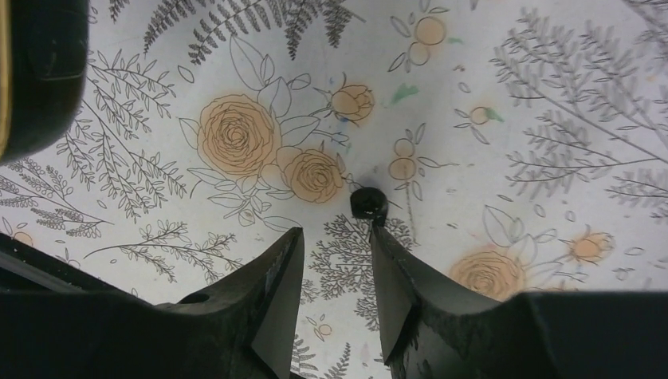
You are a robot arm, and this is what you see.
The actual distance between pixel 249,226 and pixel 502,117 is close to 13 centimetres.
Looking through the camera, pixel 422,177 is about 17 centimetres away.
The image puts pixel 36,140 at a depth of 7 centimetres.
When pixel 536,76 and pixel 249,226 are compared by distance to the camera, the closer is pixel 536,76.
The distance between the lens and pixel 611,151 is 16 centimetres.
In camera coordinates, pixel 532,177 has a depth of 16 centimetres.
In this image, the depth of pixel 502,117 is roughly 15 centimetres.
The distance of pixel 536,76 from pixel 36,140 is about 17 centimetres.
